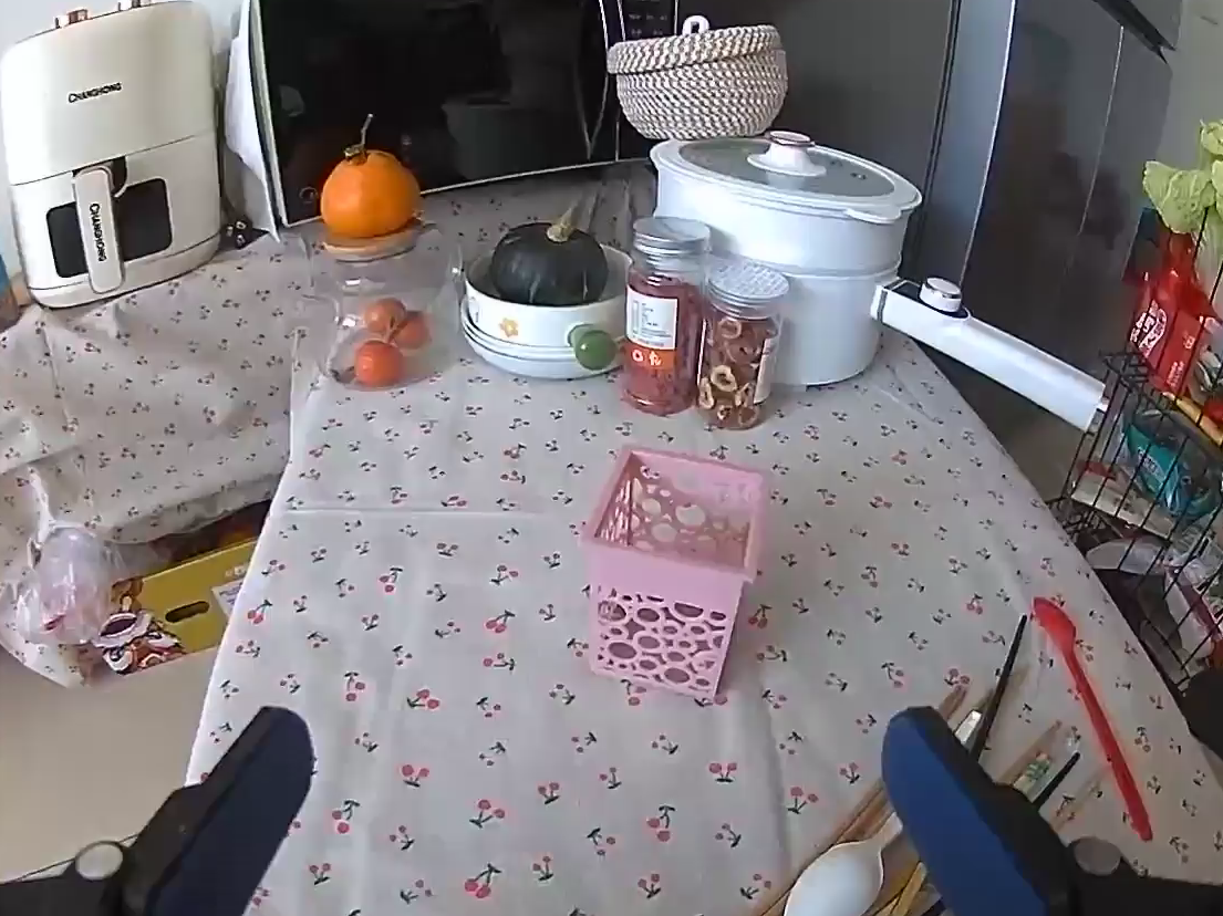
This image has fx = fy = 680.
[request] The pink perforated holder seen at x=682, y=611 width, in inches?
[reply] Probably around 2.8in.
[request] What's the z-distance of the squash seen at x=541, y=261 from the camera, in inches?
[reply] 20.7in, roughly.
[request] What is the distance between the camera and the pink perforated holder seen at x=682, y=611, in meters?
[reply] About 0.309m from the camera.
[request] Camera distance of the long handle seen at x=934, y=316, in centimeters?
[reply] 47.3cm from the camera.
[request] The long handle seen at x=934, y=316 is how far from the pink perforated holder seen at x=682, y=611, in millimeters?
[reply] They're about 347mm apart.
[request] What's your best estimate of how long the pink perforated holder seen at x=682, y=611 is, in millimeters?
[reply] 119mm end to end.
